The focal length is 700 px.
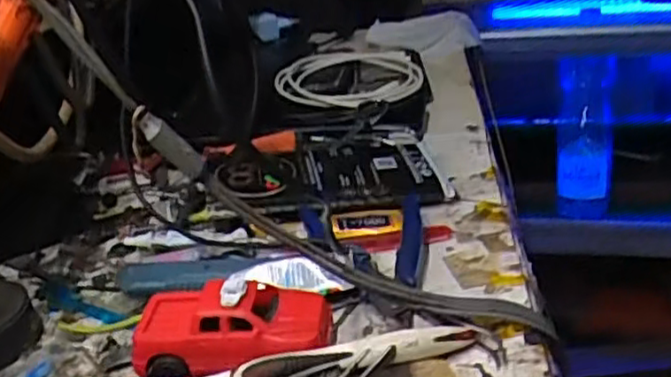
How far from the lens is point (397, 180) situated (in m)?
0.489

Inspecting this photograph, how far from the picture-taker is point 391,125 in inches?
23.31

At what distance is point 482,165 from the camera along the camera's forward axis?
52.8cm

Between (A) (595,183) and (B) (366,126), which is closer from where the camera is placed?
(B) (366,126)

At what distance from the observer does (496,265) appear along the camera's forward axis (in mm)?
405

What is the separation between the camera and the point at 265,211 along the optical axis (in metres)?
0.466

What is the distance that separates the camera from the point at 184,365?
13.22 inches

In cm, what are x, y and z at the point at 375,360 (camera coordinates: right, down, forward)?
(1.8, 7.7, 31.3)

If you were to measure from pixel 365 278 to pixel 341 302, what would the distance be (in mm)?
65

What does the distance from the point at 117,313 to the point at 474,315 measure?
20.2 centimetres

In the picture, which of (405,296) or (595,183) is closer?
(405,296)

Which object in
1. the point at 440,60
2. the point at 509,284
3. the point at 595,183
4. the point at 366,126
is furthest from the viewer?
the point at 595,183

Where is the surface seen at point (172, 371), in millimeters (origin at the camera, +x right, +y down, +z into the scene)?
(-78, 88, 336)

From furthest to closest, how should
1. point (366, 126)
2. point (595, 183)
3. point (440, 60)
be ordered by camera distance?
1. point (595, 183)
2. point (440, 60)
3. point (366, 126)

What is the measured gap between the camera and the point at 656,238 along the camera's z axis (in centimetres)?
110.8

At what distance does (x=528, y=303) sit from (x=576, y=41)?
0.710 meters

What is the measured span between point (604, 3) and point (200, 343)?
94.4 centimetres

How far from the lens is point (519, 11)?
1101 millimetres

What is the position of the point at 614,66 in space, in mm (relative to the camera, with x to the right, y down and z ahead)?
(447, -195, 1118)

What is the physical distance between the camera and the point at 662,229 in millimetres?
1101

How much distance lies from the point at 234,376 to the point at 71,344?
0.413ft

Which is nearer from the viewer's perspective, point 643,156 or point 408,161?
point 408,161

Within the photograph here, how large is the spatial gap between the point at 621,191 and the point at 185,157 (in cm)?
99.4
